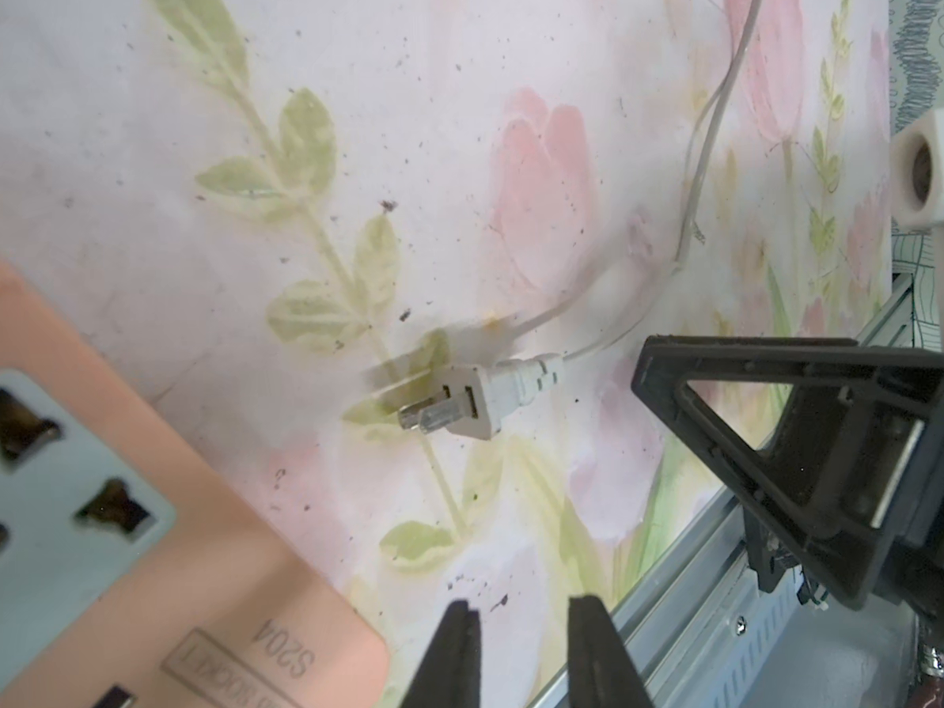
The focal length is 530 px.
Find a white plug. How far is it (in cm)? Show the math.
Position in the image: (479, 393)
Opposite edges: (479, 365), (486, 439)
Span in pixels = √((486 - 479)² + (439 - 365)²) = 74 px
Real span ≈ 1.9 cm
Distance from the camera = focal length × real span / span in pixels = 530 × 1.9 / 74 = 13.6 cm
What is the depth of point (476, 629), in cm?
8.8
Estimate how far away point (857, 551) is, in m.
0.139
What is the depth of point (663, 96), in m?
0.234
